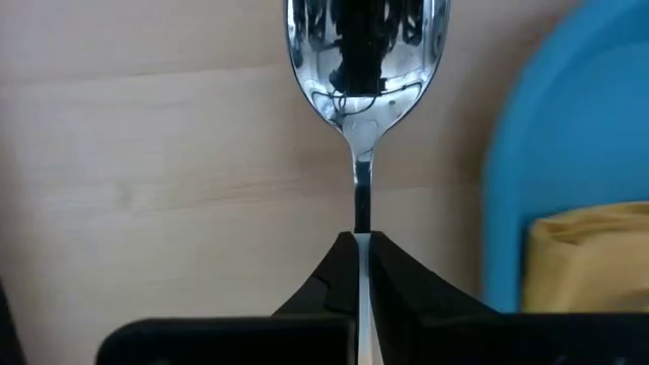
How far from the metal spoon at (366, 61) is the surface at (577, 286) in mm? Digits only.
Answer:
114
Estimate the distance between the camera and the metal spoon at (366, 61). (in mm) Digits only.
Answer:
93
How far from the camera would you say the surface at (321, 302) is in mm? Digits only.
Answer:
62
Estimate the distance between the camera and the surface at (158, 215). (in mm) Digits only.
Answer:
122
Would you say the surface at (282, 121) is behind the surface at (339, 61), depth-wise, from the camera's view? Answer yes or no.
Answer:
yes
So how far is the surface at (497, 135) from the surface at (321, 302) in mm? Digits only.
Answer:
83
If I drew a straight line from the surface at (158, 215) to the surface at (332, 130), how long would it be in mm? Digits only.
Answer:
72
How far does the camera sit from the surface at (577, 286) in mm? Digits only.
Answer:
121
